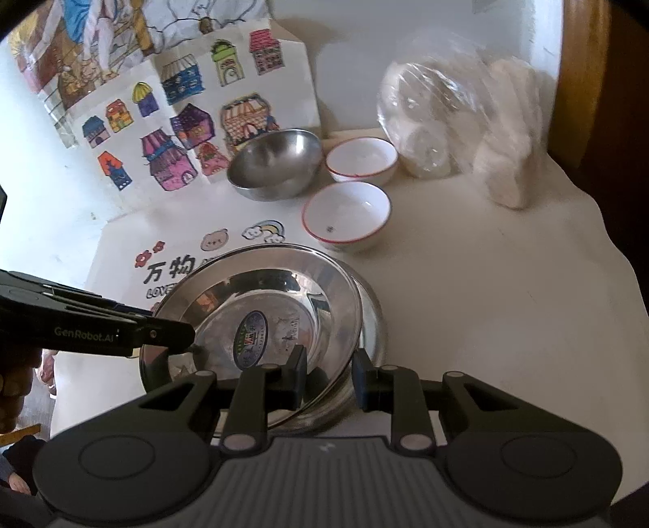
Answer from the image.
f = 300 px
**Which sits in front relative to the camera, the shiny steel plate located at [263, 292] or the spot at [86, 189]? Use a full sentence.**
The shiny steel plate located at [263, 292] and the spot at [86, 189] differ in depth, and the closer of them is the shiny steel plate located at [263, 292].

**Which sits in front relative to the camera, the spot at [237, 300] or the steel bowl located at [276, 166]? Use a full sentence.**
The spot at [237, 300] and the steel bowl located at [276, 166] differ in depth, and the closer of them is the spot at [237, 300].

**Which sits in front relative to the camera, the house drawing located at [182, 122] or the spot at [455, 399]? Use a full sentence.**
The house drawing located at [182, 122] and the spot at [455, 399] differ in depth, and the closer of them is the spot at [455, 399].

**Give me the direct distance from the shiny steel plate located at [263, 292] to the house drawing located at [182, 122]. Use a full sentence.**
As the crow flies, the shiny steel plate located at [263, 292] to the house drawing located at [182, 122] is 12.5 in.

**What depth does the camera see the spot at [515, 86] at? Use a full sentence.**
The range from the camera to the spot at [515, 86] is 9.2 in.

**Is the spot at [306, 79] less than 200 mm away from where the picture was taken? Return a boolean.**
false

